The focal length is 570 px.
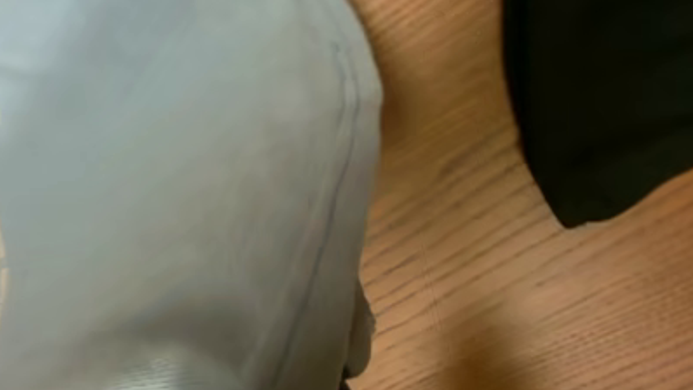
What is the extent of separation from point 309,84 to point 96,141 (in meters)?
0.123

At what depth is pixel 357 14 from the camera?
273mm

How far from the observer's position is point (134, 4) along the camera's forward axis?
0.904ft

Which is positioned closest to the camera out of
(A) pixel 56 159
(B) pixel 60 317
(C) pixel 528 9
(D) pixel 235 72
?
(C) pixel 528 9

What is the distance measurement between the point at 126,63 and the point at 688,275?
1.016 ft

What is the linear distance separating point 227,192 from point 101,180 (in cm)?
7.4

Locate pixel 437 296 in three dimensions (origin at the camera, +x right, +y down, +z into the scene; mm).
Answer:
(49, 56, 315)

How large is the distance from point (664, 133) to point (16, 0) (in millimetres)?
327

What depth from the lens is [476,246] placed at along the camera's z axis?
0.999ft

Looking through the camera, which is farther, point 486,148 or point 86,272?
point 86,272

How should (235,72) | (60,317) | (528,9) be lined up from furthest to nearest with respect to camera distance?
(60,317) > (235,72) > (528,9)

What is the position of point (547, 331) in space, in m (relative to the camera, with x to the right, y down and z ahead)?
(0.109, 0.075, 0.316)

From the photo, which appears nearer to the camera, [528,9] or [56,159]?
[528,9]

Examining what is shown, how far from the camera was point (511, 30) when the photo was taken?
269mm

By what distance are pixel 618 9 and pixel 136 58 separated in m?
0.230

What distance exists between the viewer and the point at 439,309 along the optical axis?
31.7 centimetres

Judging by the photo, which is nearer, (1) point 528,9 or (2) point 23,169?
(1) point 528,9

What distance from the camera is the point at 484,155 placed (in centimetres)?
28.9

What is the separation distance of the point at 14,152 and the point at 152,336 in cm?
13.2

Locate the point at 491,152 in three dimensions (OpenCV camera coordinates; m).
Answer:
(0.072, -0.021, 0.289)

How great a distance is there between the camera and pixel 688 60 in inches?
10.38

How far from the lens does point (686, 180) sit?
28.5cm

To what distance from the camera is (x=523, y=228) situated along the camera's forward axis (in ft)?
0.983
